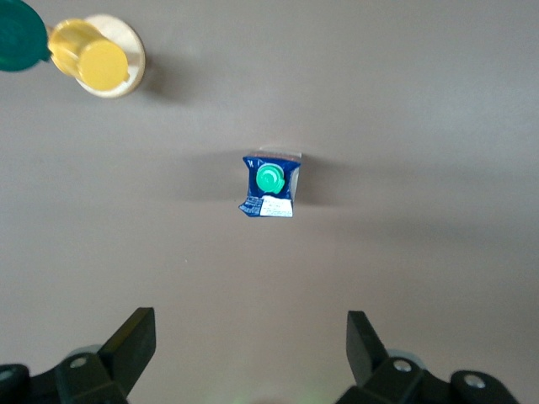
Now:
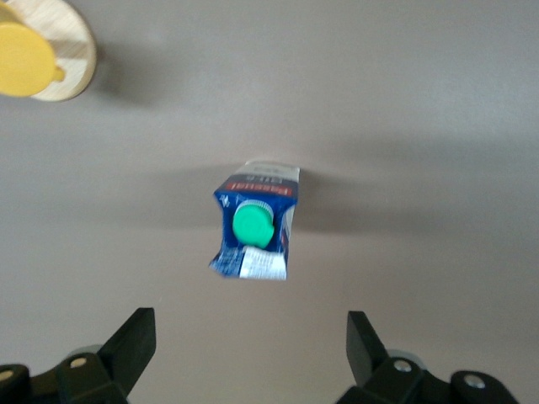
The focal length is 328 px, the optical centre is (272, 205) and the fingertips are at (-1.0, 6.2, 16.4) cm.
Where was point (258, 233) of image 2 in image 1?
[273, 185]
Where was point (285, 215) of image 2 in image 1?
[292, 173]
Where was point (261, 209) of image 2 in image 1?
[276, 168]
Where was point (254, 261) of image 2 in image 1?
[270, 205]
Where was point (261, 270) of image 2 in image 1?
[274, 211]
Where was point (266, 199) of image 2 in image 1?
[279, 163]
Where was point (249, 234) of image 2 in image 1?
[267, 186]
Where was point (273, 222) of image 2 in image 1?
[284, 177]
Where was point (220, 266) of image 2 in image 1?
[246, 207]
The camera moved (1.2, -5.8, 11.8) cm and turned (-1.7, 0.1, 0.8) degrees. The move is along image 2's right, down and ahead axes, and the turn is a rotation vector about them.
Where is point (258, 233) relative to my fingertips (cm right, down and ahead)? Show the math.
Match in image 1: (273, 185)
Lens distortion: small
With the camera's turn undone = (273, 185) rotated by (1.7, -0.1, -0.8) degrees = (272, 175)
Shift in y = 175 − 233 = -58 px
Pixels from centre = 175 − 205 = -30 px
Depth = (focal length × move down − pixels from centre × move ahead) / shift = (328 × (-5.8) − (-30) × 11.8) / (-58) = (-1902.4 − (-354)) / (-58) = -1548.4 / (-58) = 26.7 cm
Right of the camera = (x − centre x) × depth / focal length = (258 − 272) × 26.7 / 328 = -1.1 cm
Down from the camera = (y − centre y) × depth / focal length = (233 − 205) × 26.7 / 328 = 2.3 cm
From the fingertips = (right, down, depth) − fingertips = (-1.1, 2.3, 26.7) − (-1.0, 6.2, 16.4) = (-0.1, -3.9, 10.3) cm
Between the fingers? no
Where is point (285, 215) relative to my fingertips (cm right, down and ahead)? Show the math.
Match in image 1: (292, 173)
Lens distortion: small
With the camera's turn undone = (292, 173) rotated by (1.7, -0.1, -0.8) degrees = (291, 163)
Shift in y = 163 − 215 = -52 px
Pixels from centre = 163 − 205 = -42 px
Depth = (focal length × move down − pixels from centre × move ahead) / shift = (328 × (-5.8) − (-42) × 11.8) / (-52) = (-1902.4 − (-495.6)) / (-52) = -1406.8 / (-52) = 27.1 cm
Right of the camera = (x − centre x) × depth / focal length = (285 − 272) × 27.1 / 328 = 1.1 cm
Down from the camera = (y − centre y) × depth / focal length = (215 − 205) × 27.1 / 328 = 0.8 cm
From the fingertips = (right, down, depth) − fingertips = (1.1, 0.8, 27.1) − (-1.0, 6.2, 16.4) = (2.1, -5.4, 10.7) cm
Between the fingers? no
